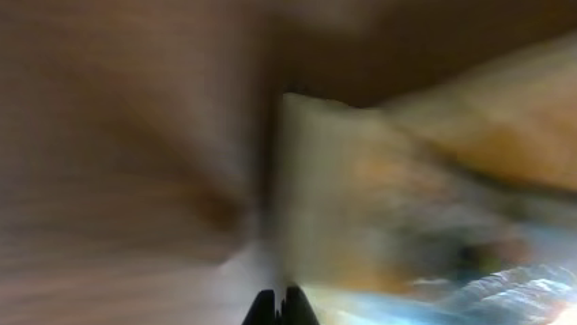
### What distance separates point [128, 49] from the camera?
About 79 mm.

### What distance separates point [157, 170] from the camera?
About 90 mm.

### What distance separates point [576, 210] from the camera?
About 137 mm.

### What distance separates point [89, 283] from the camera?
About 96 mm.

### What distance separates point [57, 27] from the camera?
About 74 mm.

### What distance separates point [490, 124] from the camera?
About 113 mm.

